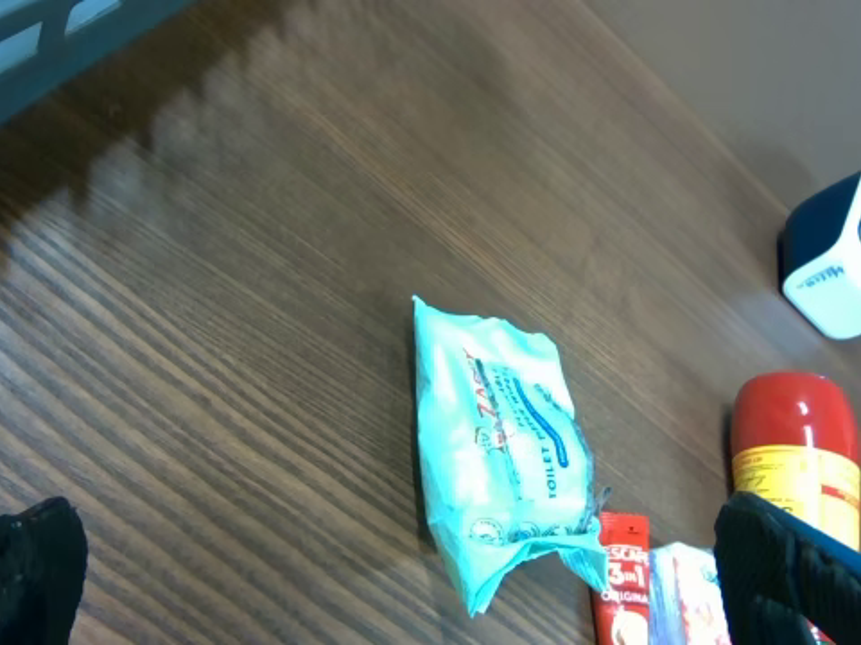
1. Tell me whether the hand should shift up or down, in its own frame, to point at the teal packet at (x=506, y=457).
down
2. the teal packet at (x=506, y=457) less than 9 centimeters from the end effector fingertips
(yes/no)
no
